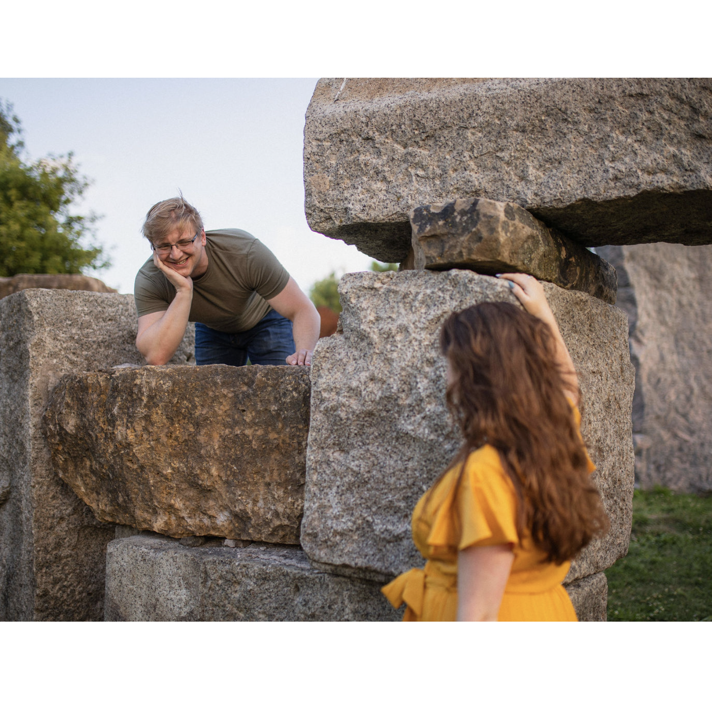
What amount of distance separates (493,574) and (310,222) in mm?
1338

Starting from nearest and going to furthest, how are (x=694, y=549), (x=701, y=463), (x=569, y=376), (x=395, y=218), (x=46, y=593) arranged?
(x=569, y=376)
(x=395, y=218)
(x=46, y=593)
(x=694, y=549)
(x=701, y=463)

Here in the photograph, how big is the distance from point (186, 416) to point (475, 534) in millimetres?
1318

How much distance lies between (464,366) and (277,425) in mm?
951

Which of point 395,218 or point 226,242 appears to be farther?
point 226,242

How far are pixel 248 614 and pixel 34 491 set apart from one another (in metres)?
1.10

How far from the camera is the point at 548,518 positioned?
4.83 feet

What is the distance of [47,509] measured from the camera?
9.22 feet

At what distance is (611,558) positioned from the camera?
2.26 m

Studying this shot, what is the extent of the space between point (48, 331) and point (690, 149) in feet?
8.14

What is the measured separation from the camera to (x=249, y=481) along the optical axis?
237 cm

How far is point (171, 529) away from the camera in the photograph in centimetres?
250

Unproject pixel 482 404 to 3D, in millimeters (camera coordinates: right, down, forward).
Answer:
(287, 109, 1533)

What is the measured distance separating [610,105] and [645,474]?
565 centimetres

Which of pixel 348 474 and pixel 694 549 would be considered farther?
pixel 694 549

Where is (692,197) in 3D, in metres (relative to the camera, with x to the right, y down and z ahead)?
(1.00, -0.47, 2.00)

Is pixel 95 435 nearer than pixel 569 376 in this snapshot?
No

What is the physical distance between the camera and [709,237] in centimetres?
233

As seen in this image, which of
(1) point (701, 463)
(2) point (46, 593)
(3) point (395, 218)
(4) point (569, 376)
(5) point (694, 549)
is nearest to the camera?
(4) point (569, 376)

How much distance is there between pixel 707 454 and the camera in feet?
22.6

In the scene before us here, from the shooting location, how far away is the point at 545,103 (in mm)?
2085

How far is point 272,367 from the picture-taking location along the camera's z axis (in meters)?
2.38

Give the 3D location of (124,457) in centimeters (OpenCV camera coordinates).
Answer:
(-83, 36, 247)
